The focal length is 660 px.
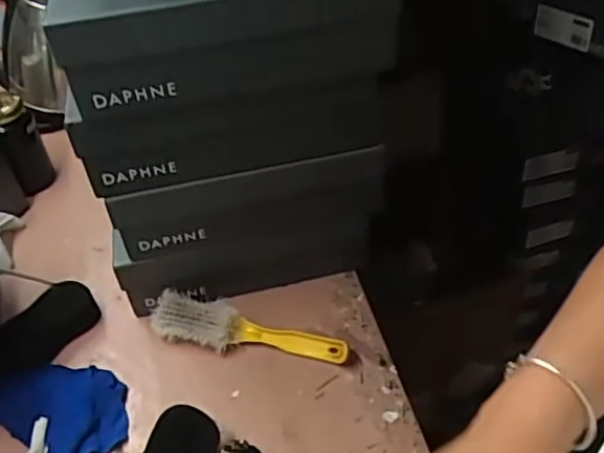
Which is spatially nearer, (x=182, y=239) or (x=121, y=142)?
(x=121, y=142)

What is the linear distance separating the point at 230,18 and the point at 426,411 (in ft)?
3.513

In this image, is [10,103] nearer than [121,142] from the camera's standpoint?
No

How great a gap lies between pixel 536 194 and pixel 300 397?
677mm

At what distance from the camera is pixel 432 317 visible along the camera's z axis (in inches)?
52.81

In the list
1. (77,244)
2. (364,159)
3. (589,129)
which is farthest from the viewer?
(589,129)

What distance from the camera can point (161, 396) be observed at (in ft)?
2.333

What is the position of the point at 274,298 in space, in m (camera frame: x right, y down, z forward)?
(-0.033, 0.088, 0.801)

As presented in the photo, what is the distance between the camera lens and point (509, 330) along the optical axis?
4.573 ft

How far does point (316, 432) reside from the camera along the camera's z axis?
0.666 m

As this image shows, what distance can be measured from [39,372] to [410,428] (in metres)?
0.407

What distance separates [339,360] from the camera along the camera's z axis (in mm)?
720

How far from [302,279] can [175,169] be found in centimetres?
23.4

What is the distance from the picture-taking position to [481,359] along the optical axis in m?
1.368

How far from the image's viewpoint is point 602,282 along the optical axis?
15.01 inches

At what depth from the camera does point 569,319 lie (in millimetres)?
372

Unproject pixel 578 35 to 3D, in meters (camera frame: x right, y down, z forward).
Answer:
(0.437, -0.301, 1.041)

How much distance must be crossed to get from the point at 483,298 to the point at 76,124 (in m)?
0.960

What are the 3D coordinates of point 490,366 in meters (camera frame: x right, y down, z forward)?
(0.398, 0.295, 1.374)

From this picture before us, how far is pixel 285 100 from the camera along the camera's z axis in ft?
2.089

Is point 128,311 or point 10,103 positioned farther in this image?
point 10,103

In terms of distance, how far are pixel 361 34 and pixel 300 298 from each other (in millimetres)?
330

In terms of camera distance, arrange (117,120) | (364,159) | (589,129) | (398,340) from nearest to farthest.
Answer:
(117,120)
(364,159)
(589,129)
(398,340)
